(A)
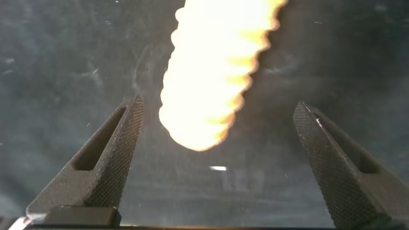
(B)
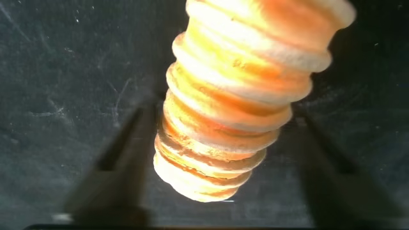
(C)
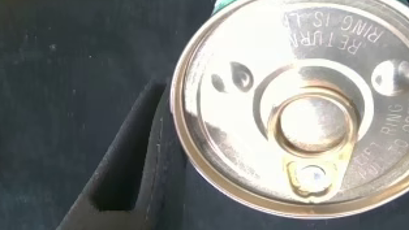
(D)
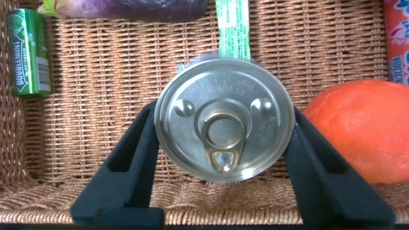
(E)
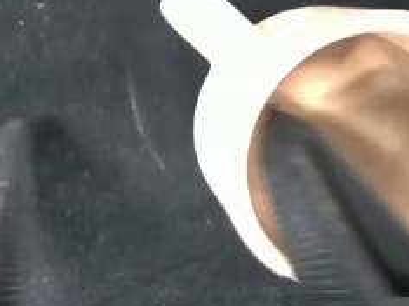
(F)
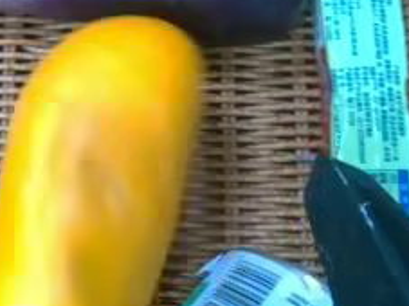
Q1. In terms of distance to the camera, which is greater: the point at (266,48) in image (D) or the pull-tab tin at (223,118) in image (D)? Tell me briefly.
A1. The point at (266,48) in image (D).

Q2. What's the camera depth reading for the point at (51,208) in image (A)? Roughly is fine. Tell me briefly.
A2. Maybe 7 cm.

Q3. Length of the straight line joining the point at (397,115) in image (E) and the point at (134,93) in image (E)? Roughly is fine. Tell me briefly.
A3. Approximately 6 cm.

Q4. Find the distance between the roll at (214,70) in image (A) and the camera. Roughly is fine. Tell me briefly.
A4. It's roughly 14 cm from the lens.

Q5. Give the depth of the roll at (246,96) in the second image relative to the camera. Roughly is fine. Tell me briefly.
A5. It's 8 cm away.

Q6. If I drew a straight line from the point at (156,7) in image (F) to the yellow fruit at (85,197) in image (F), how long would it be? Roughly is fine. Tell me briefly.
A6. Just about 8 cm.

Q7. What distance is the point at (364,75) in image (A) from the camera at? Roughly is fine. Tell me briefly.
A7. That's 15 cm.

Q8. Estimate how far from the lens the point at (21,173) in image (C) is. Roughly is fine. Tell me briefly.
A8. Close to 17 cm.

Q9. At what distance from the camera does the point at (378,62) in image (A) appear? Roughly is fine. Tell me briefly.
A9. About 15 cm.

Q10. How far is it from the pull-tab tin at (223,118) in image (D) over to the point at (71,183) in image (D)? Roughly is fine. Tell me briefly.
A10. They're about 20 cm apart.

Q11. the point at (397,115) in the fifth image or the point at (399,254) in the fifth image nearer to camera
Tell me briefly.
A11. I'd say the point at (399,254) in the fifth image.

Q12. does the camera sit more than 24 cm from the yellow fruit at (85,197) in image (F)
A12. nope

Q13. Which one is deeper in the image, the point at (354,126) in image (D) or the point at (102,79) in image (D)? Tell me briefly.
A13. The point at (102,79) in image (D) is farther.

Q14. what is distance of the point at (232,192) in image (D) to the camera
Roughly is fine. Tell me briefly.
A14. Estimated at 18 cm.

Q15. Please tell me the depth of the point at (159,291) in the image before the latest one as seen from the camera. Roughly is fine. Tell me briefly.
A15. 15 cm, roughly.

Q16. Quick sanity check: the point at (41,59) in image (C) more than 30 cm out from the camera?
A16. nope

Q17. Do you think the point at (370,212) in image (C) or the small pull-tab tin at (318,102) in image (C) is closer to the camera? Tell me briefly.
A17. It looks like the small pull-tab tin at (318,102) in image (C) is nearer.

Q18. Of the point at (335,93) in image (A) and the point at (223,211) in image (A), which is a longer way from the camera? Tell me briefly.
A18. My answer is the point at (223,211) in image (A).

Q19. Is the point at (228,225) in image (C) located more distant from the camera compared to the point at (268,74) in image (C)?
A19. yep

